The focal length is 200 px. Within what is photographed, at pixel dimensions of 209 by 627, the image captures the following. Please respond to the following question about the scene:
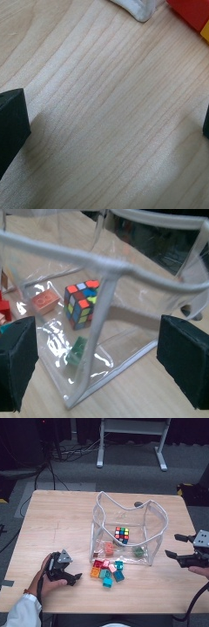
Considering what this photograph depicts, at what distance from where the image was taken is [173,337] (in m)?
0.09

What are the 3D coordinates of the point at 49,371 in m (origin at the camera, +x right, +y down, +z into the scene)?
(-0.079, 0.084, 0.275)

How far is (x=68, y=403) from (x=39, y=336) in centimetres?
11.6

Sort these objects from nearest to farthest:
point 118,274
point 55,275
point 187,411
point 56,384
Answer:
point 118,274 < point 56,384 < point 187,411 < point 55,275

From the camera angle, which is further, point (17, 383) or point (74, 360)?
point (74, 360)

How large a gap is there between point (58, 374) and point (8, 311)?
12.8 cm

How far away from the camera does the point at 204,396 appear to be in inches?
2.96

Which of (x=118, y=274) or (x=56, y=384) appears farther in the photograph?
(x=56, y=384)

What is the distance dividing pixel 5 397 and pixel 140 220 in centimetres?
22.3

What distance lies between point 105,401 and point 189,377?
0.701 feet

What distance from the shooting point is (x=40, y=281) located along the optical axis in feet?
1.28

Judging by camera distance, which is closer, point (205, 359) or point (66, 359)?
point (205, 359)

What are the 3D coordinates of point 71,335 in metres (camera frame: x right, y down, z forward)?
(-0.056, 0.037, 0.327)

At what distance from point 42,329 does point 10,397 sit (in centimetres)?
26.5

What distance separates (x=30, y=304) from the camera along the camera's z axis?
1.082 feet

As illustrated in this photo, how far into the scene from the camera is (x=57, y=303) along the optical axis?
1.153 ft

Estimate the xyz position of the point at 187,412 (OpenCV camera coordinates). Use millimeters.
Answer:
(117, 140, 291)

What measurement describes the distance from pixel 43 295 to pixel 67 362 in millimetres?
134

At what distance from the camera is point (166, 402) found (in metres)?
0.29

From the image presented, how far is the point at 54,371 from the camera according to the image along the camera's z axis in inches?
10.89

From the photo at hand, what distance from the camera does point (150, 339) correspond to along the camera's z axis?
1.202 ft

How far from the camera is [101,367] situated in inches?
11.90

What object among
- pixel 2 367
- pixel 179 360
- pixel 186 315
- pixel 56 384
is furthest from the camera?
pixel 186 315
